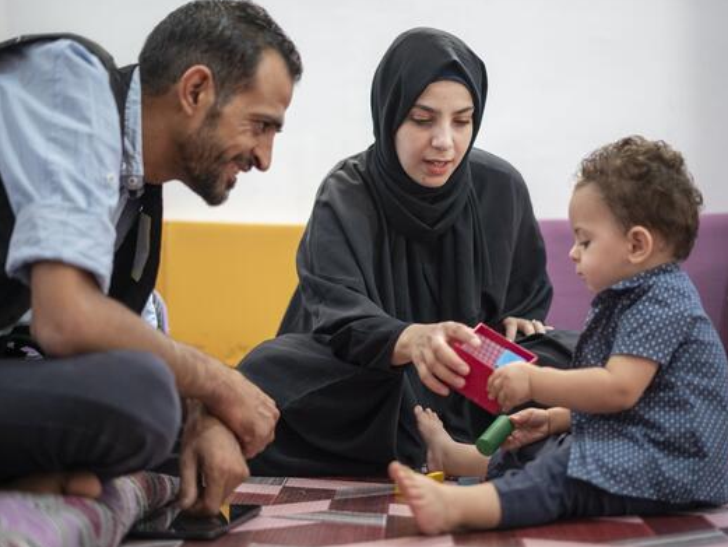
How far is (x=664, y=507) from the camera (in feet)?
4.96

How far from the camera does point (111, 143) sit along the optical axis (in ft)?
4.28

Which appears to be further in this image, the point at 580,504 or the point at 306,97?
the point at 306,97

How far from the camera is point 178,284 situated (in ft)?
10.4

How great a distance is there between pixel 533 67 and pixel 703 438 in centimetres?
220

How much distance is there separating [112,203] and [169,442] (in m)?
0.32

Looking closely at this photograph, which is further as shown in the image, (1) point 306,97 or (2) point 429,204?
(1) point 306,97

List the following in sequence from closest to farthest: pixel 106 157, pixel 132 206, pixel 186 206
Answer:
pixel 106 157, pixel 132 206, pixel 186 206

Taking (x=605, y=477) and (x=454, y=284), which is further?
(x=454, y=284)

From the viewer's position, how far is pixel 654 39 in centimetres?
345

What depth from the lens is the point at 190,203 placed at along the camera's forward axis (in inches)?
134

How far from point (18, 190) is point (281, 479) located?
38.8 inches

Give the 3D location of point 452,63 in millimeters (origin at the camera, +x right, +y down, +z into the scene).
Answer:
(192, -456, 2129)

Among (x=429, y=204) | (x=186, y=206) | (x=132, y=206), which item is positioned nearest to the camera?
(x=132, y=206)

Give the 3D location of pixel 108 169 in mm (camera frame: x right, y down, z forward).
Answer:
(-336, -136, 1292)

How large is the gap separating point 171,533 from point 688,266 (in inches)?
88.2

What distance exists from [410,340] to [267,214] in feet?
5.57

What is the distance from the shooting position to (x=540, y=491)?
1.45 metres

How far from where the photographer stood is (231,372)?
1.40m

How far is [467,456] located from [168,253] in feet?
5.22

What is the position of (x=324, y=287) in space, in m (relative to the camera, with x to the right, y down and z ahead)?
(-0.08, 0.03, 2.08)

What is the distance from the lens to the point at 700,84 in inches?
135

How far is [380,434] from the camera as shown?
206cm
